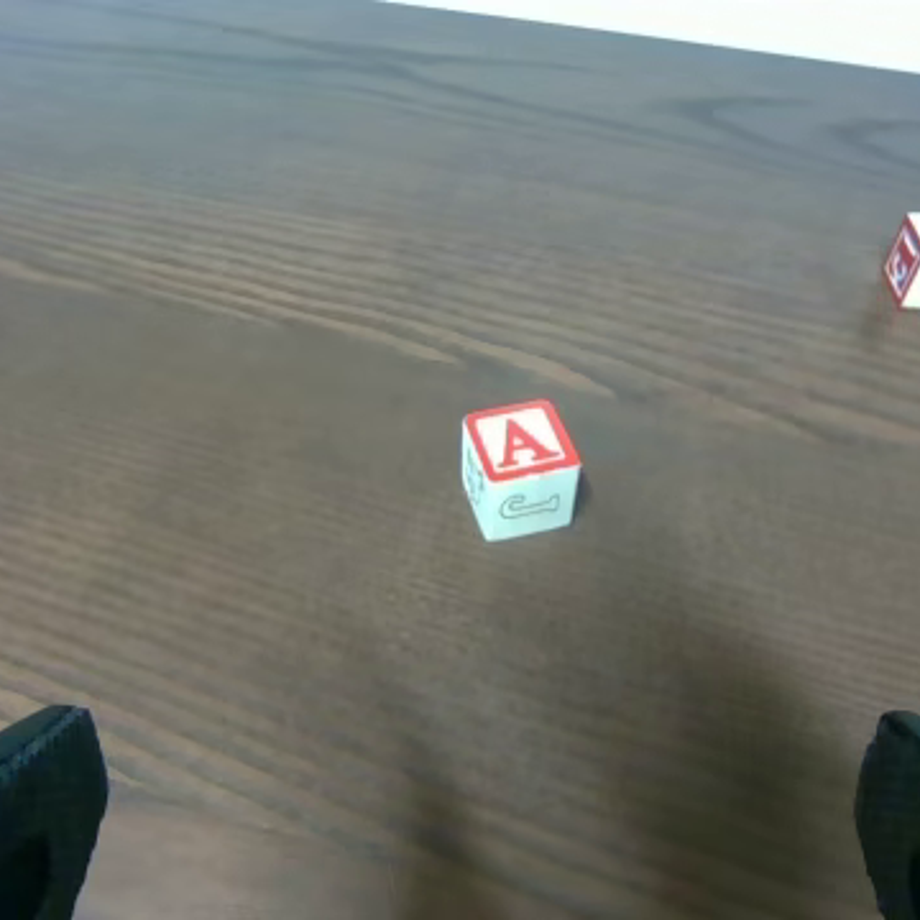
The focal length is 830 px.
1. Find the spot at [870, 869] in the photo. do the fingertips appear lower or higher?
The fingertips are higher in the photo.
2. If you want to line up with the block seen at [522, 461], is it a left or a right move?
Right for the block seen at [522, 461].
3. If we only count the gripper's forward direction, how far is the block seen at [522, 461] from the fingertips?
The block seen at [522, 461] is 0.156 meters ahead.
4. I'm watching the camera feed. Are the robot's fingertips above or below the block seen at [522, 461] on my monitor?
The robot's fingertips appear below the block seen at [522, 461] in the frame.
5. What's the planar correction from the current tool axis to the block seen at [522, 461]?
The gripper should go 0.015 meters to the right and 0.039 meters down.
